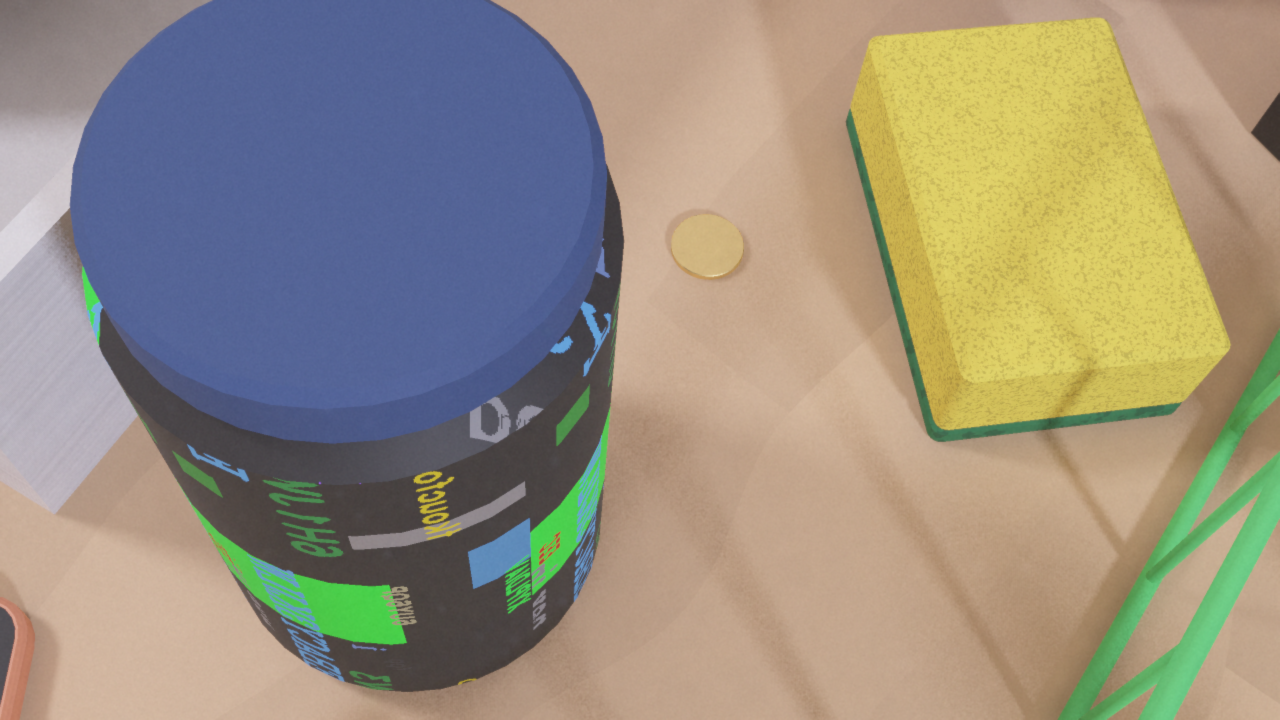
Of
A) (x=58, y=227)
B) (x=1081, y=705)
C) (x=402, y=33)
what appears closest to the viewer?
(x=402, y=33)

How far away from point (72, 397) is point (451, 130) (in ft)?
0.463

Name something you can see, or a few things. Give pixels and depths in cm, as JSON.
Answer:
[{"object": "jar", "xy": [365, 317], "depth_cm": 19.5}, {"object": "sponge", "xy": [1028, 230], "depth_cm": 33.3}]

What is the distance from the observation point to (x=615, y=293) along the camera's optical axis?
22.1cm

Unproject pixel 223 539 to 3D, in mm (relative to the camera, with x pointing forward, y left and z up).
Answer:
(250, 71, -31)

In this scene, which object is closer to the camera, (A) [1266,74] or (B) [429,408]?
(B) [429,408]

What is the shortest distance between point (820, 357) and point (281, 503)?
171 mm

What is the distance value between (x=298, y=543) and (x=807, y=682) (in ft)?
0.434

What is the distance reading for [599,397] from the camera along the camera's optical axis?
0.239 meters

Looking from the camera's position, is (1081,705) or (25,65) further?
(25,65)

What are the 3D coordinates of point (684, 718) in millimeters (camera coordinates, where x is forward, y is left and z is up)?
(312, -9, -77)

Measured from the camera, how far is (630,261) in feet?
1.192

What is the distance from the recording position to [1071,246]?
1.086 ft

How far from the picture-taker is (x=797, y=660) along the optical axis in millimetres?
319

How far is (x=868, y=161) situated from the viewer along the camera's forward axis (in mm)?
368

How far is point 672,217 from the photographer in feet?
1.214

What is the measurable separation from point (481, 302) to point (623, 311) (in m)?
0.161

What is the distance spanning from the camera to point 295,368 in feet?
0.626
